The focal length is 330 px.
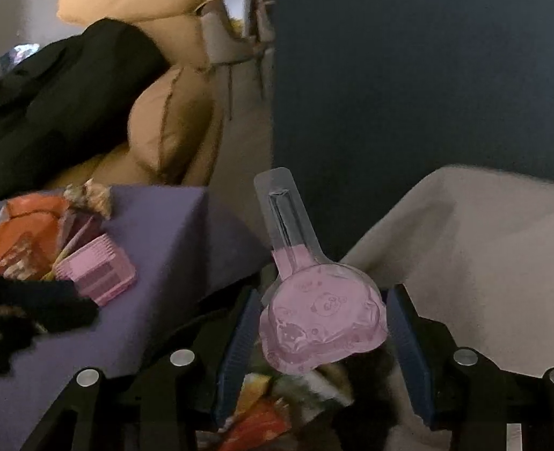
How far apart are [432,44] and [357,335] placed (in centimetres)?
23.3

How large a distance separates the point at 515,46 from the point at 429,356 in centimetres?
26.2

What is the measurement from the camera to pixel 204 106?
23.22 inches

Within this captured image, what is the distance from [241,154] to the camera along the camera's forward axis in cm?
191.0

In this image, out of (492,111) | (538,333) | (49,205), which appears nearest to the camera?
(538,333)

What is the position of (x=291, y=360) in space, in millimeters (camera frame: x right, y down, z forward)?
(4, 51, 118)

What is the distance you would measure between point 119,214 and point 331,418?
0.36 metres

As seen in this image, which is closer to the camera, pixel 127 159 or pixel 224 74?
pixel 127 159

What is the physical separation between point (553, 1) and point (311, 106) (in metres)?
0.24

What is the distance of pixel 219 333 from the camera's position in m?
0.09

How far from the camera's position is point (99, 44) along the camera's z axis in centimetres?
66.1

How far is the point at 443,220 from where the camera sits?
21.5 cm

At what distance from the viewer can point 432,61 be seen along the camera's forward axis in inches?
8.90

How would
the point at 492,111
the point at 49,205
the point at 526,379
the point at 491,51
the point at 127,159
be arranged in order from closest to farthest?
the point at 526,379 → the point at 491,51 → the point at 492,111 → the point at 49,205 → the point at 127,159

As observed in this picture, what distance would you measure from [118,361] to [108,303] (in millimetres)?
70

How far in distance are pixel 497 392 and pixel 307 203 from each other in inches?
12.03

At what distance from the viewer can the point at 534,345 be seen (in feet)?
0.34

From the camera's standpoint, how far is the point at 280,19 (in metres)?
0.25

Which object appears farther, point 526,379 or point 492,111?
point 492,111

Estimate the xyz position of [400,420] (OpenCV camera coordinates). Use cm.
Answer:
(8.7, 14.8, 20.5)

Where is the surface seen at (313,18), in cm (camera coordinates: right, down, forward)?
(2.5, -17.3, 23.8)

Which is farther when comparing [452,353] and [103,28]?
[103,28]

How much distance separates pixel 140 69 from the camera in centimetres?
67.2
